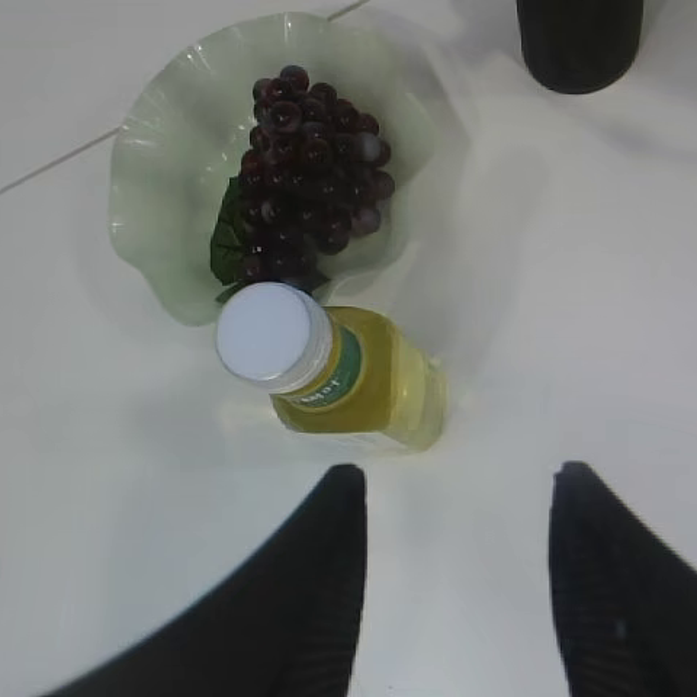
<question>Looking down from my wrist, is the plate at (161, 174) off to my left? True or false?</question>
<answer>true</answer>
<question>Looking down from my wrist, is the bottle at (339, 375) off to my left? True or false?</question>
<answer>true</answer>
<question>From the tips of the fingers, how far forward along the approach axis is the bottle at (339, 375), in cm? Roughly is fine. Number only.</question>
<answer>17</answer>
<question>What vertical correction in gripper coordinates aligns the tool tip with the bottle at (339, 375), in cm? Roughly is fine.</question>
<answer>down by 5</answer>
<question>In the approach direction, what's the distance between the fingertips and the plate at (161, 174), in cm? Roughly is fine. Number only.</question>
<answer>40</answer>
